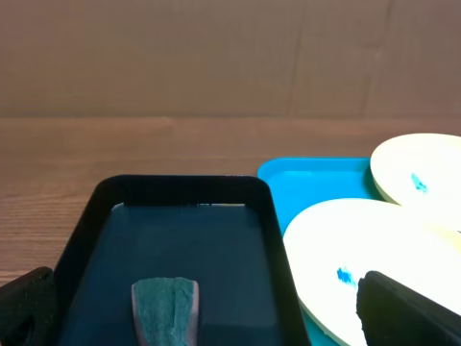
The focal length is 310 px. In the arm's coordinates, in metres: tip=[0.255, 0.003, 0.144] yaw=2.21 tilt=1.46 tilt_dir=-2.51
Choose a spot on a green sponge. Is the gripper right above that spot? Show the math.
Green sponge: at (165, 297)
Where the gripper would land: below the picture
Gap right in the picture ≈ -0.030 m
Gap up in the picture ≈ 0.087 m
Picture right, in the arm's axes = (cos(yaw), sin(yaw)) = (cos(2.21), sin(2.21)) = (-0.597, 0.803)
Picture up, in the arm's axes = (-sin(yaw), cos(yaw)) = (-0.803, -0.597)
Move = gap right * picture right + gap up * picture up = -0.030 * (-0.597, 0.803) + 0.087 * (-0.803, -0.597) = (-0.052, -0.076) m
Goal = tip + move = (0.255, 0.003) + (-0.052, -0.076) = (0.203, -0.073) m
Length of the move = sqrt((-0.052)^2 + (-0.076)^2) = 0.092 m
Lined up (within 0.02 m)? 0.092 >= 0.02, so no
